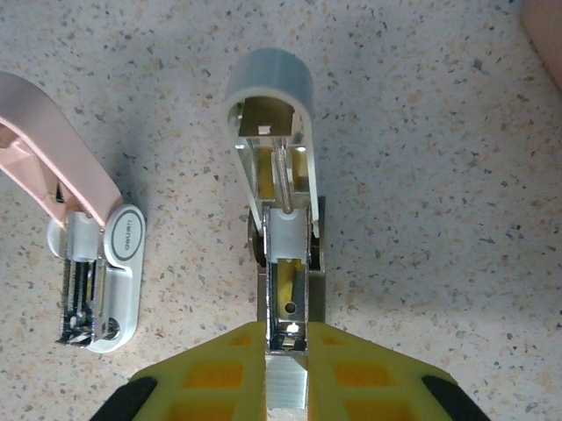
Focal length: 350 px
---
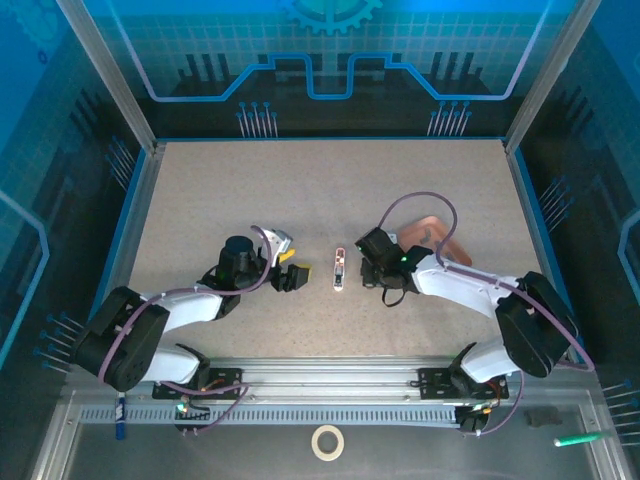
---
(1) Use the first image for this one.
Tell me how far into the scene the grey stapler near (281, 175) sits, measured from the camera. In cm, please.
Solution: 10.2 cm
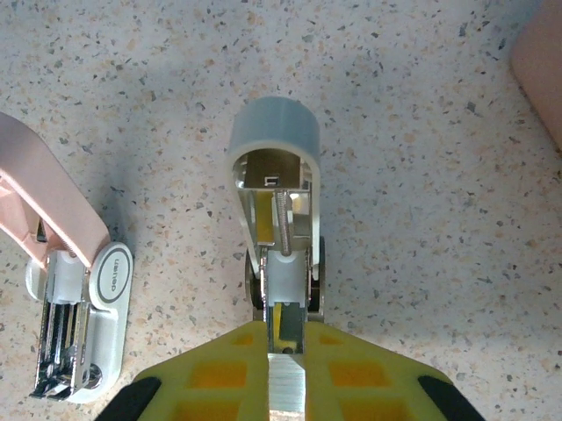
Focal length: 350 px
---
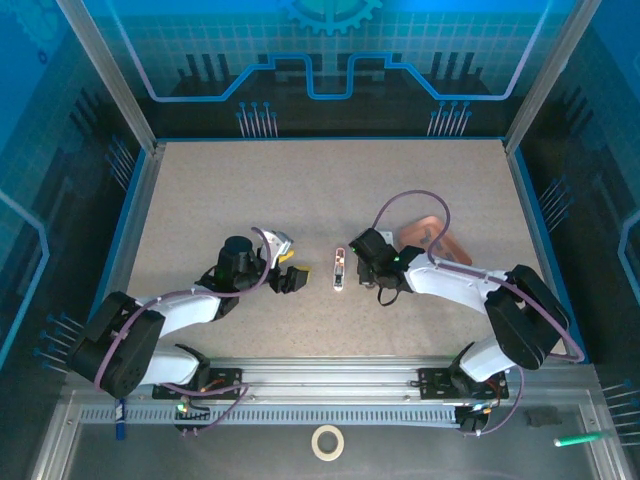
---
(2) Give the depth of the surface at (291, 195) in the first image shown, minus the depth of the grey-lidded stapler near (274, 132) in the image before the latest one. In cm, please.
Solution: 3.7 cm
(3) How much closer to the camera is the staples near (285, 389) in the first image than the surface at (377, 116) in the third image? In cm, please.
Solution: 2.1 cm
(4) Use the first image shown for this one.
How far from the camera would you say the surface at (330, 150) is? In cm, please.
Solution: 14.1 cm
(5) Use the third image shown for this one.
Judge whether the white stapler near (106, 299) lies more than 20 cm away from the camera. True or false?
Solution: False
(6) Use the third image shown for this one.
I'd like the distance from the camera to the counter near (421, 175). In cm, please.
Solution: 13.6 cm
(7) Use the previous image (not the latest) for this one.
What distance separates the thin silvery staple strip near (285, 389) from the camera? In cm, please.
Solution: 12.0 cm
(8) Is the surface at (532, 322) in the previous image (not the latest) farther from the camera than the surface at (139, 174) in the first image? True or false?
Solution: False
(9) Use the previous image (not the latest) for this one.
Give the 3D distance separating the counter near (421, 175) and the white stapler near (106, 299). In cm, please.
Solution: 13.0 cm
